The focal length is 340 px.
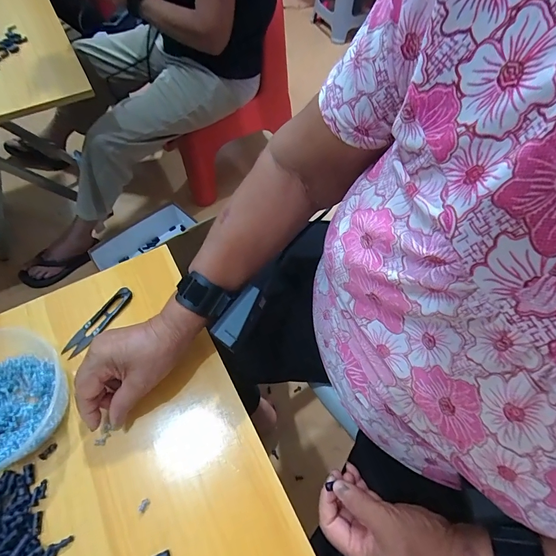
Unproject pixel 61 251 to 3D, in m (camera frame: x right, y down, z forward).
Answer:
(-0.663, -0.081, 1.040)

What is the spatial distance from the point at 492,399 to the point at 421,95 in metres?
0.187

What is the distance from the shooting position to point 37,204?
111.1cm

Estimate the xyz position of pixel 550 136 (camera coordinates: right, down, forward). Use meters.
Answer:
(0.120, -0.063, 0.150)

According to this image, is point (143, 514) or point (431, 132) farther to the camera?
point (143, 514)

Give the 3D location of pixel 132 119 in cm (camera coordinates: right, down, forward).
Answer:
(-34.0, -37.0, 79.3)

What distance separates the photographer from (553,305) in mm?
166

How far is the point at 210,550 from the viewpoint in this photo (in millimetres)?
316

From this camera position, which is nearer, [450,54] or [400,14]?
[450,54]

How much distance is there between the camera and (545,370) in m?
0.175

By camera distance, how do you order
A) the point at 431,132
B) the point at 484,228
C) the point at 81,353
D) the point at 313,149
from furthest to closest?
the point at 81,353 > the point at 313,149 > the point at 431,132 > the point at 484,228

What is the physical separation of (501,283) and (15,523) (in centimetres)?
44.8

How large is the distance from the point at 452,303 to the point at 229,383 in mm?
265

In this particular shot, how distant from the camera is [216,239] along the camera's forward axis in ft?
1.173

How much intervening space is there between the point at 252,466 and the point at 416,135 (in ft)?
1.108

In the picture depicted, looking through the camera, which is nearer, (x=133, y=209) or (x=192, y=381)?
(x=192, y=381)

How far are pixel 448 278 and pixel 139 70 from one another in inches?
42.94

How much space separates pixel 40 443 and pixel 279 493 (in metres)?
0.249

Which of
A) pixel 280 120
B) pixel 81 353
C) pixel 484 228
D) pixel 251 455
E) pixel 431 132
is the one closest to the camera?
pixel 484 228

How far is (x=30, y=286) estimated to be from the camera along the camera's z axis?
95.6 cm

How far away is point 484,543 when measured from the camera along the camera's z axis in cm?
28.8

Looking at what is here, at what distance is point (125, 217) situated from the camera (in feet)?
3.841

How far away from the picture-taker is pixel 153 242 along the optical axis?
43.27 inches
